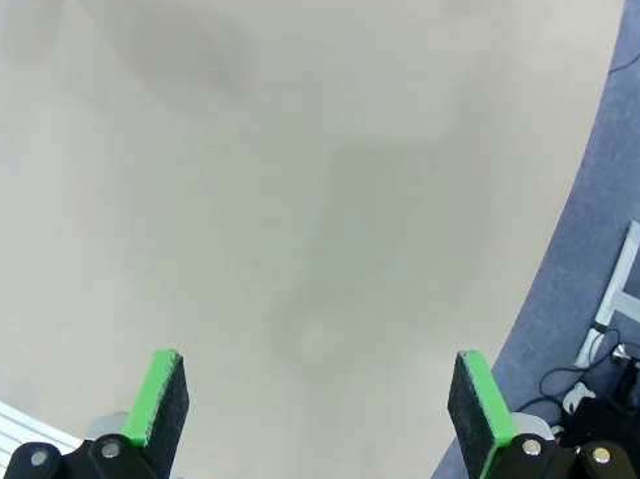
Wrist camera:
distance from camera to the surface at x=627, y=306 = 1.22 m
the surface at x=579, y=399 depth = 1.32 m
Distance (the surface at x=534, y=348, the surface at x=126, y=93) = 1.37 m
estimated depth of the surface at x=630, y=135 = 1.23 m
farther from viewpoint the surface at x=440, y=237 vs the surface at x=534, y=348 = the surface at x=534, y=348
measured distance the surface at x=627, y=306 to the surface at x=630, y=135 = 0.53 m
